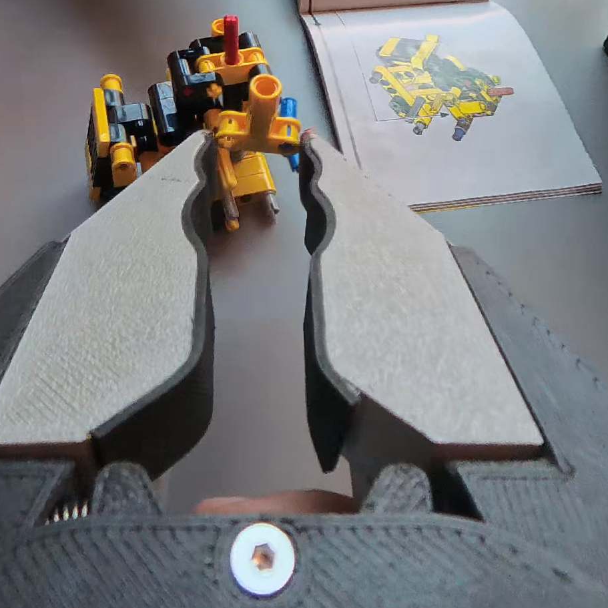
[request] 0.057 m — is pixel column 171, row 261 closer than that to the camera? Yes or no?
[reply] no
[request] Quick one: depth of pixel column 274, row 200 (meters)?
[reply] 0.198 m
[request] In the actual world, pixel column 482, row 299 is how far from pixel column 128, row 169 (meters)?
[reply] 0.120 m
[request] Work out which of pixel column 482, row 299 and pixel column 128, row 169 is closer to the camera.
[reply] pixel column 482, row 299
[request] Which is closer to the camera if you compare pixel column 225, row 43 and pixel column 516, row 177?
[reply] pixel column 225, row 43
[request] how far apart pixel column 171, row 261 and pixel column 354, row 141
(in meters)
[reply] 0.146 m
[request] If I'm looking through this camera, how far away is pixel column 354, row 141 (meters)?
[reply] 0.215 m
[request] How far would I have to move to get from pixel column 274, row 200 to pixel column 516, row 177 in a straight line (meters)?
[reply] 0.099 m
